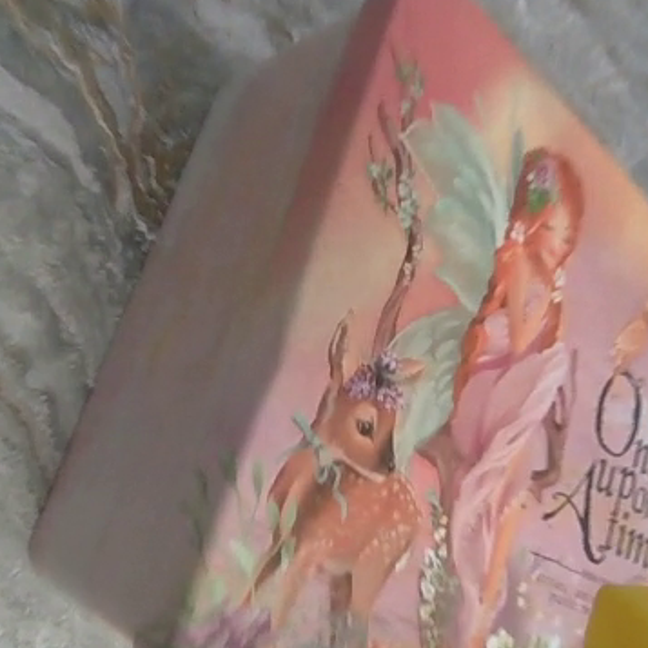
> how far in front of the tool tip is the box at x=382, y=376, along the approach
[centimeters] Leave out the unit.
7.5
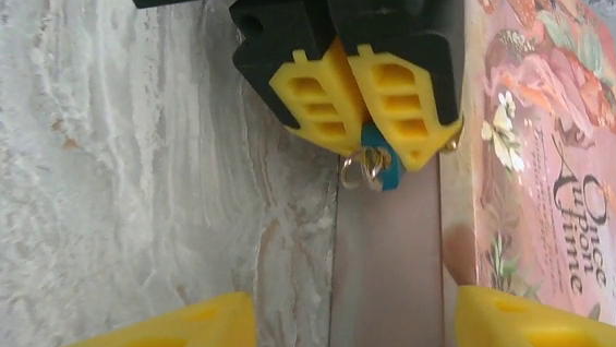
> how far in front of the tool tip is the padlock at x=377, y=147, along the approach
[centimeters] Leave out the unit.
5.6
